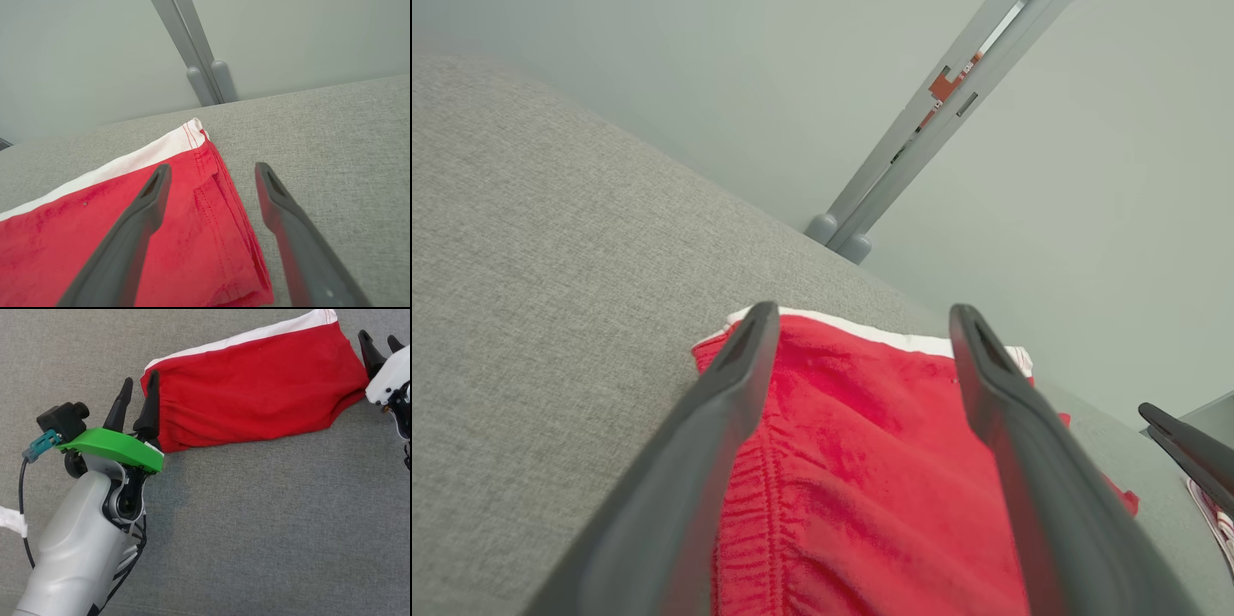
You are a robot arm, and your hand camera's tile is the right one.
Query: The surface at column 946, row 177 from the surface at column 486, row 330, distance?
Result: The Euclidean distance from the surface at column 946, row 177 to the surface at column 486, row 330 measures 22.2 in.
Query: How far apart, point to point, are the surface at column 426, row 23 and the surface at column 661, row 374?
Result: distance from the surface at column 426, row 23 to the surface at column 661, row 374 is roughly 24.7 in
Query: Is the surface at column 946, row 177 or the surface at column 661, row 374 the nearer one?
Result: Checking the surface at column 946, row 177 against the surface at column 661, row 374, the one with less depth is the surface at column 661, row 374.
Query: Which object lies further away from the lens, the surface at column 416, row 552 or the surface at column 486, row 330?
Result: Of the surface at column 416, row 552 and the surface at column 486, row 330, the camera is farther from the surface at column 486, row 330.
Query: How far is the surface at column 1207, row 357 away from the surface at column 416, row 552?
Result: The distance of the surface at column 1207, row 357 from the surface at column 416, row 552 is about 45.5 in.
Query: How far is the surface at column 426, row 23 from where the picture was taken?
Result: The surface at column 426, row 23 lies at roughly 19.1 in from the camera.
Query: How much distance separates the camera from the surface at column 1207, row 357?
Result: In camera coordinates, the surface at column 1207, row 357 has a depth of 31.9 in.
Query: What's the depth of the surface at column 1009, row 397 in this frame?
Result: The range from the camera to the surface at column 1009, row 397 is 3.0 in.
